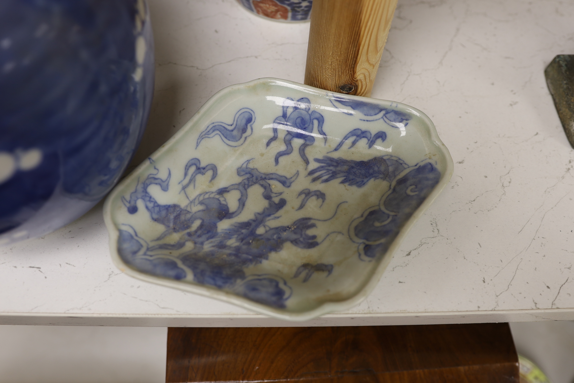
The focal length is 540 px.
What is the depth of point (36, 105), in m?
0.29
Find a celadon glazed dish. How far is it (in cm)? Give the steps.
Pixel: (279, 198)
Opposite edges: (112, 236), (451, 158)
Apparent size = sqrt((451 - 112)^2 + (236 - 158)^2) = 348 px
True size ≈ 26.0 cm
Depth = focal length * true size / apparent size = 540 * 26.0 / 348 = 40.3 cm
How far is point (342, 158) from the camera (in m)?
0.43
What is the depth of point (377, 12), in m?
0.40
